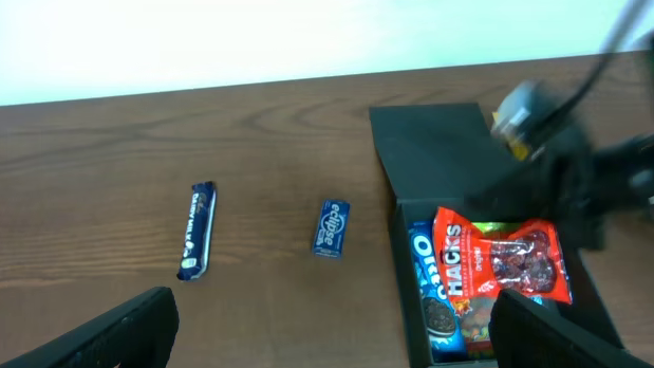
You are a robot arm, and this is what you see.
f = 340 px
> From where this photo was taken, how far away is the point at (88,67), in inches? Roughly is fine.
25 inches
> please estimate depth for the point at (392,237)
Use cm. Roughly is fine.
47 centimeters
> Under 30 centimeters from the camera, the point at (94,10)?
No
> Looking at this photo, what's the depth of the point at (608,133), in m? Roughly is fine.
0.58 meters
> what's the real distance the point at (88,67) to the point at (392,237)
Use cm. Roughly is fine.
62 centimeters
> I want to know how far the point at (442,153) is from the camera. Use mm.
524 millimeters
